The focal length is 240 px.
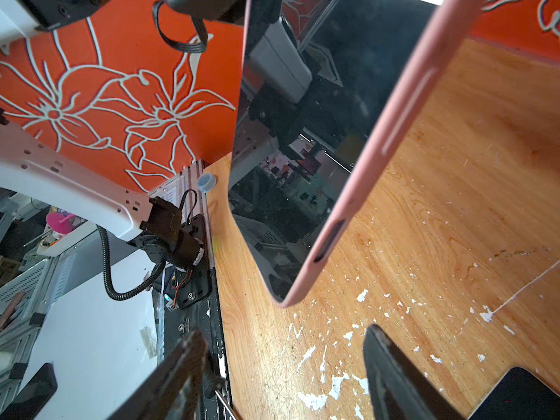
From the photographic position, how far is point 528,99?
0.383m

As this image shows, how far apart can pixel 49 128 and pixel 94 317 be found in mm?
428

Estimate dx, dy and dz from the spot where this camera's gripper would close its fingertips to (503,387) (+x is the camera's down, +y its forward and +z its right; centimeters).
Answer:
(11.9, 13.9, 22.3)

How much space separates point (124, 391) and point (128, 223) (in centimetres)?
28.6

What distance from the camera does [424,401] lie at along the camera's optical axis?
6.0 cm

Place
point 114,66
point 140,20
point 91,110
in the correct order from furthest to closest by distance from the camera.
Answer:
point 91,110 > point 114,66 > point 140,20

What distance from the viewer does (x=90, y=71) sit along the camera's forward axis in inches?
20.40

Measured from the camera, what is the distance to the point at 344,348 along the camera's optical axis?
12.37 inches

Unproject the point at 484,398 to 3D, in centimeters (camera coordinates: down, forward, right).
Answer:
(18.1, 24.2, 21.3)

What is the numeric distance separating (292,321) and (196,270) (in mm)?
233

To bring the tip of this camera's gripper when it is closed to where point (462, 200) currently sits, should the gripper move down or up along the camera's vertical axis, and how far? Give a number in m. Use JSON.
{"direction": "up", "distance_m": 0.062}

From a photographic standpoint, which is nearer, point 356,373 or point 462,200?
point 356,373

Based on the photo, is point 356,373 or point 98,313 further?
point 98,313

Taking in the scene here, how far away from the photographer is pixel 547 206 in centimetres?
29.9

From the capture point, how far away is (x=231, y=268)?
1.518 ft

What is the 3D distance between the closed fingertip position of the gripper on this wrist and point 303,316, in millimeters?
281

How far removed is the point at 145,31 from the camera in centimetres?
49.9

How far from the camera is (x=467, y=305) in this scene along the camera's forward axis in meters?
0.284

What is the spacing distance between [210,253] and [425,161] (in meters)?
0.449

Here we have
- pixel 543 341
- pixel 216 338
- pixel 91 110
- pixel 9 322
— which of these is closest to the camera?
pixel 543 341

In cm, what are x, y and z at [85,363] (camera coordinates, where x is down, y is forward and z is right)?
(29.0, 49.3, -39.3)

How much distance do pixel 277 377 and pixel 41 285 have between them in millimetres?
814

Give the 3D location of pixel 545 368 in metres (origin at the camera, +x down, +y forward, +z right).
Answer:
(0.150, 0.235, 0.269)

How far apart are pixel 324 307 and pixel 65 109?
2.276ft

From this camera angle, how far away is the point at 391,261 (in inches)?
13.58

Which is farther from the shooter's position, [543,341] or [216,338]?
[216,338]

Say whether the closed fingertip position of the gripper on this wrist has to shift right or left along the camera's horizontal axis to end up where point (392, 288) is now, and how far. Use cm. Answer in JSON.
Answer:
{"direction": "right", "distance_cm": 15.4}
